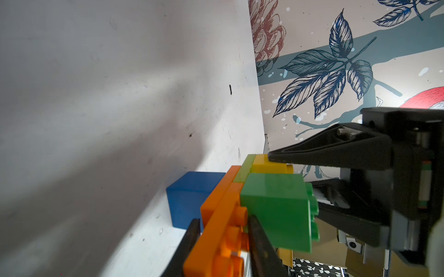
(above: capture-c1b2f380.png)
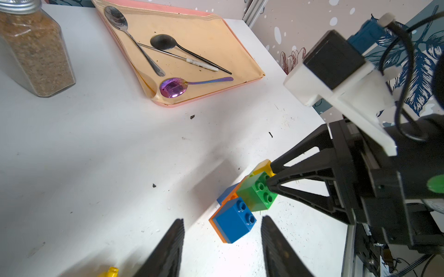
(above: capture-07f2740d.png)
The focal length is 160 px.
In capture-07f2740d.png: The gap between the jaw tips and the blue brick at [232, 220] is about 8.7 cm.
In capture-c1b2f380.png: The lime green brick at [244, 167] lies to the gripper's right.
